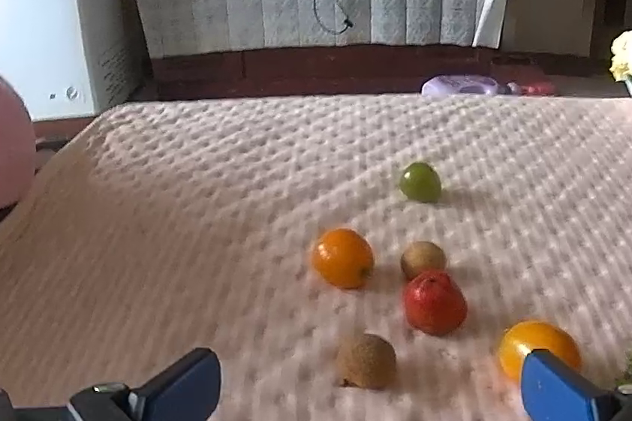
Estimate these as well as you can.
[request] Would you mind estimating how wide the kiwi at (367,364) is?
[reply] Approximately 26 millimeters.
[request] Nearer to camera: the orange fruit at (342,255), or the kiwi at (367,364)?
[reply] The kiwi.
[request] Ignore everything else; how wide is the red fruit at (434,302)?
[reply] Approximately 29 millimeters.
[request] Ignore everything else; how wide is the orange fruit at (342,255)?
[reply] Approximately 35 millimeters.
